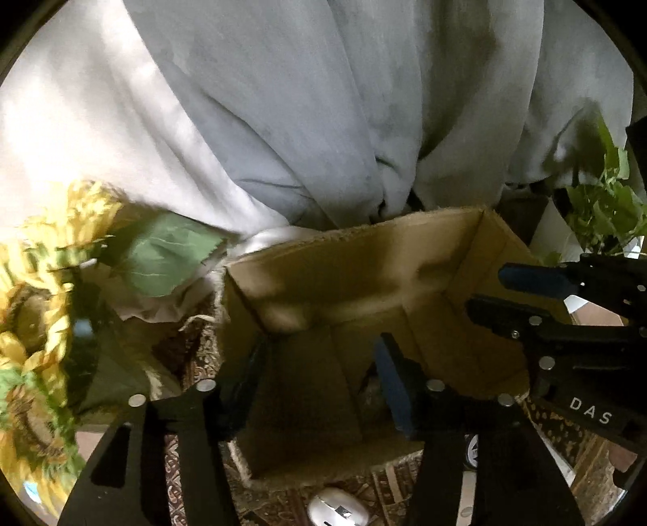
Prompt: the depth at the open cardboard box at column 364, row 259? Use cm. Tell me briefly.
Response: Maybe 20.1cm.

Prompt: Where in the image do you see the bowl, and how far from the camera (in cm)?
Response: I'd need a view that shows the bowl, and this one doesn't.

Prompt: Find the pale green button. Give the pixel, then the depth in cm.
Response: I don't see a pale green button.

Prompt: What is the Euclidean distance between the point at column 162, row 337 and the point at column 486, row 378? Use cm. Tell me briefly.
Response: Looks like 42.2cm.

